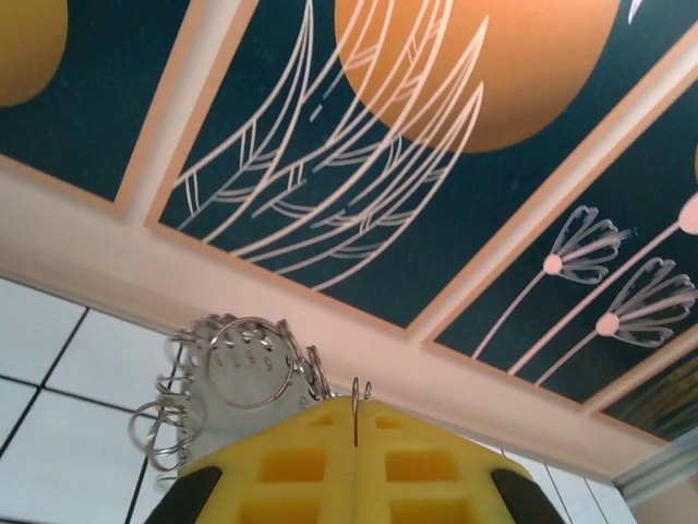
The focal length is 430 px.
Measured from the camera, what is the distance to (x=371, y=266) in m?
0.472

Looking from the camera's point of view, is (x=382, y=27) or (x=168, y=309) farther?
(x=168, y=309)

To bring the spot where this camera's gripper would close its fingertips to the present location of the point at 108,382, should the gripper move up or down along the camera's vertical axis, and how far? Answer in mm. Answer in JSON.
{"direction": "down", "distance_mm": 74}

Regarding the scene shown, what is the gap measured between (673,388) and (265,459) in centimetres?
80.3

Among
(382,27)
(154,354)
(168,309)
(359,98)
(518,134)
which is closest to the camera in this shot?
(382,27)

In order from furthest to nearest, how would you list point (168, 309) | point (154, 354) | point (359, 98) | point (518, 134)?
1. point (168, 309)
2. point (154, 354)
3. point (518, 134)
4. point (359, 98)

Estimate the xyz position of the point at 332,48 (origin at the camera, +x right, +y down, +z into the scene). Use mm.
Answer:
(-12, -172, 342)

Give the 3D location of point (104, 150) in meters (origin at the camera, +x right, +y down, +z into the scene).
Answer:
(-0.212, -0.100, 0.373)

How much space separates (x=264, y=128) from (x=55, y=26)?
0.166 m

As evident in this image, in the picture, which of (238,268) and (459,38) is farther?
(238,268)

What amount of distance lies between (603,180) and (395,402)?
1.230ft

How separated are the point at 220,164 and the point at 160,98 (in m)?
0.071

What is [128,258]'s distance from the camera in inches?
17.19

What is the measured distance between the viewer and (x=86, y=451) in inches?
13.52

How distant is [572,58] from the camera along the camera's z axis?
361mm

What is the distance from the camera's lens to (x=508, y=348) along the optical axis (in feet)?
1.875

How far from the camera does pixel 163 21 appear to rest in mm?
321

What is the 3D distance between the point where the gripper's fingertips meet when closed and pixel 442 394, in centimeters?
55.2

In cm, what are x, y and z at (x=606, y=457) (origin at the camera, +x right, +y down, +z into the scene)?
(47.2, 35.1, 77.5)

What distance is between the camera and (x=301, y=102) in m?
0.364

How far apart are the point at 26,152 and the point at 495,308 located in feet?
1.663

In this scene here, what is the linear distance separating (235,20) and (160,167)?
14.3 cm

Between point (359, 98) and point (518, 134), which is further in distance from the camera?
point (518, 134)

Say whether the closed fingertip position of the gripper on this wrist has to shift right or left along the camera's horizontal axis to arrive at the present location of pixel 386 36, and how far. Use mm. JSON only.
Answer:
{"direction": "right", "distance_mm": 30}

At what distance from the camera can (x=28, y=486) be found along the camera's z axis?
0.307 meters

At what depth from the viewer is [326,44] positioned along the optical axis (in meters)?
0.340

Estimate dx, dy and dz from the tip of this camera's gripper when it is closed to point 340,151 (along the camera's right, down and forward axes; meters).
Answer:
(-0.007, -0.137, 0.299)
